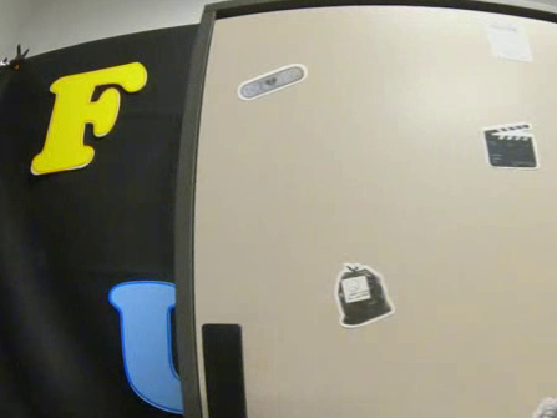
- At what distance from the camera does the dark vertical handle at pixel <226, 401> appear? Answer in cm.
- 30.3 cm
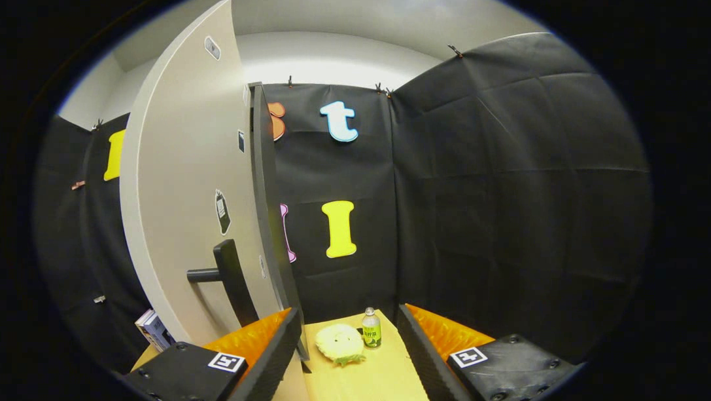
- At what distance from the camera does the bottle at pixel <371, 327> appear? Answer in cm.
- 56.3 cm
